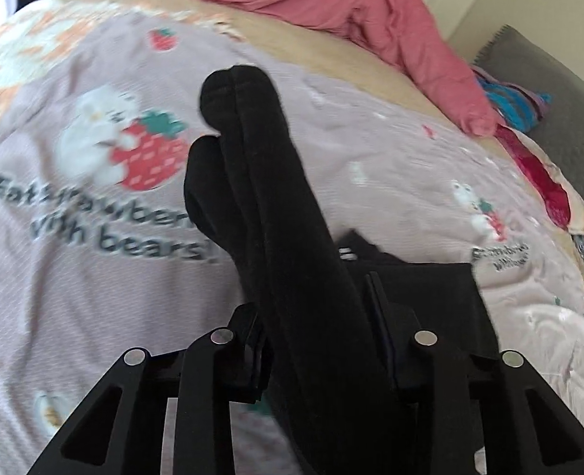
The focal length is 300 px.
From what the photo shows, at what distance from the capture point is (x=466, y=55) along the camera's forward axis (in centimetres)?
197.1

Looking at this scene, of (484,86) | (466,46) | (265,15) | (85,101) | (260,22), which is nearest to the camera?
(85,101)

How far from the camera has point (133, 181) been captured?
0.240m

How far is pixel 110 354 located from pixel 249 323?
14.1 cm

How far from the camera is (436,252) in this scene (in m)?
0.351

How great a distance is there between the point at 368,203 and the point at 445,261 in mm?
130

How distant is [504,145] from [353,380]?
53.30 inches

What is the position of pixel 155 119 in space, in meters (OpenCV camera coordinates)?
(-0.158, -0.129, 0.291)

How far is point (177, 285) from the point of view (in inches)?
8.39

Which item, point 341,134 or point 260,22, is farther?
point 260,22

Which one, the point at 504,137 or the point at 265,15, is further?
the point at 504,137

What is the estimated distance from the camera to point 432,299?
28.4cm

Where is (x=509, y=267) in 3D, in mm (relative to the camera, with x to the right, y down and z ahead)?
(368, 61, 405)

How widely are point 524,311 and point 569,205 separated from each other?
2.701ft

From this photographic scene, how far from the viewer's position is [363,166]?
1.290ft

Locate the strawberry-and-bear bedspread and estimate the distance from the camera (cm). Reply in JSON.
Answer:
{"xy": [84, 203], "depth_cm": 20.1}

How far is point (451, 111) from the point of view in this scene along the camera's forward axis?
0.802m

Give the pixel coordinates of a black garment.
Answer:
[275, 203]

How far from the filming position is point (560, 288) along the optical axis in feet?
1.482
